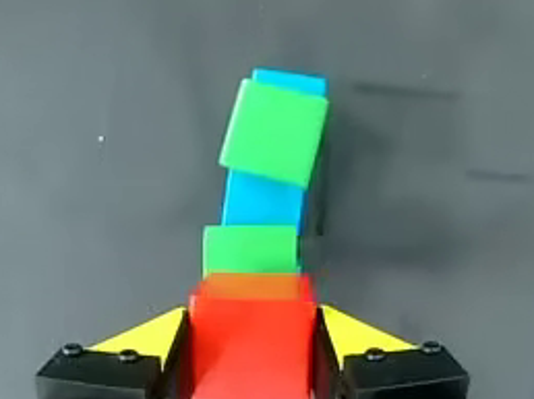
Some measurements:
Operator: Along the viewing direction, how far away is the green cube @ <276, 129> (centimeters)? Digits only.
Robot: 14.1
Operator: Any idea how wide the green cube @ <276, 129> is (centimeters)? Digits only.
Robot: 2.9
